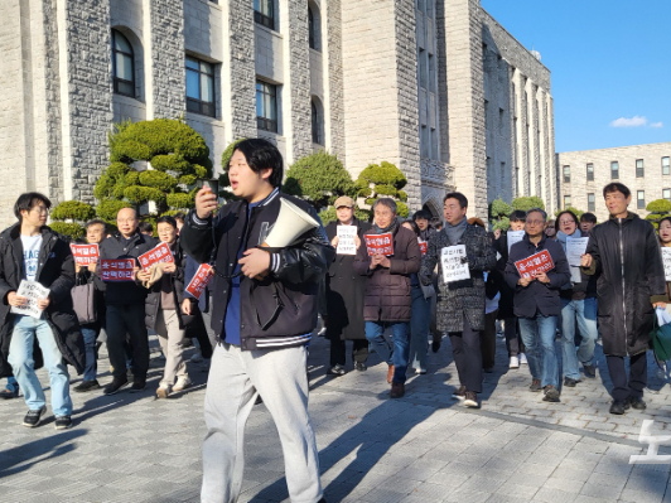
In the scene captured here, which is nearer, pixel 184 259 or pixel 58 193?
pixel 184 259

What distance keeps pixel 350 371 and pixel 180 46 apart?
1381 cm

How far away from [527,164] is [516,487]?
49098 millimetres

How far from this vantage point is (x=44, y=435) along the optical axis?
5.86 meters

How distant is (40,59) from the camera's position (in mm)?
15412

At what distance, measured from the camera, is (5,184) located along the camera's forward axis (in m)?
16.0

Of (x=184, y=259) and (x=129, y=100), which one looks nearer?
(x=184, y=259)

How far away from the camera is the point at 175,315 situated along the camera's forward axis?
24.4 ft

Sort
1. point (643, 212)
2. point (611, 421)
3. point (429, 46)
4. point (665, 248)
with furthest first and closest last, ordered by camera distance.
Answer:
point (643, 212) → point (429, 46) → point (665, 248) → point (611, 421)

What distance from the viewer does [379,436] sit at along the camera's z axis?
17.6 feet

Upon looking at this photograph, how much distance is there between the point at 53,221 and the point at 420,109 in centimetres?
2074

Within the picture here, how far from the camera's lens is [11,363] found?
238 inches

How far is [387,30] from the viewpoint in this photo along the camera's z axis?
26848mm

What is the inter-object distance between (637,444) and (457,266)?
2262mm

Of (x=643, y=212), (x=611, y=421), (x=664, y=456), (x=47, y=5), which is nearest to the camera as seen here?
(x=664, y=456)

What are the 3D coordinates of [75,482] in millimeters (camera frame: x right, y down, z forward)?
(-1811, 1611, 4556)

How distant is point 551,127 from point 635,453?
190 ft

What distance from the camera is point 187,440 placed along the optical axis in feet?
17.9

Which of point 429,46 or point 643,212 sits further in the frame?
point 643,212

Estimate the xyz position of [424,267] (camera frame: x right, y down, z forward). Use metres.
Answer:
(0.95, 0.17, 6.73)

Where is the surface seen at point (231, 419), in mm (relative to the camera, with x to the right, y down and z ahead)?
(-564, 914, 3502)

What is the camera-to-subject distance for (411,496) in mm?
4016

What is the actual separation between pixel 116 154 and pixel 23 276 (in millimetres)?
9460
